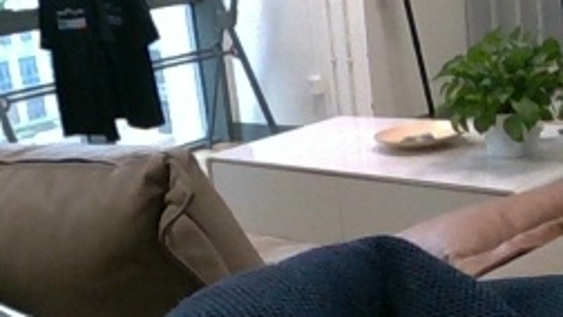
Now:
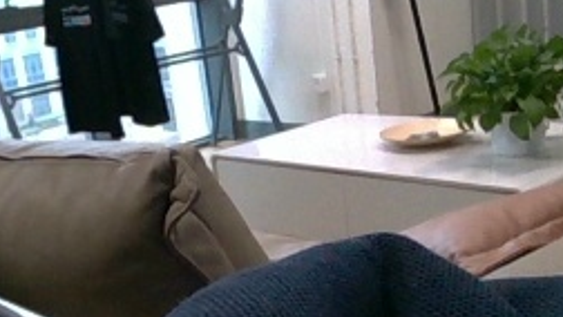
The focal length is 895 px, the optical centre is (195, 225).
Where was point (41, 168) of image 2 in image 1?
[35, 171]
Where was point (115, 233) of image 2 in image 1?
[109, 236]
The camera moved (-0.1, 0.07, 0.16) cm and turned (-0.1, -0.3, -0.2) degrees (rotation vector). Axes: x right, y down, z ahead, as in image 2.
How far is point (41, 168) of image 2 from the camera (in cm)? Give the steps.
Match in image 1: (35, 171)
Lens distortion: small
With the camera's turn undone = (35, 171) rotated by (0.1, 0.3, 0.2) degrees = (40, 169)
Disparity in x = 40 - 41 = -1 px, too small to triangulate
Depth by eye ≈ 84.4 cm
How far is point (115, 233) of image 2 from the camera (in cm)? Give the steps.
Match in image 1: (109, 236)
Lens distortion: small
With the camera's turn undone = (109, 236) rotated by (0.1, 0.3, 0.2) degrees = (114, 234)
Disparity in x = 114 - 115 = -1 px, too small to triangulate
Depth by eye ≈ 74.6 cm
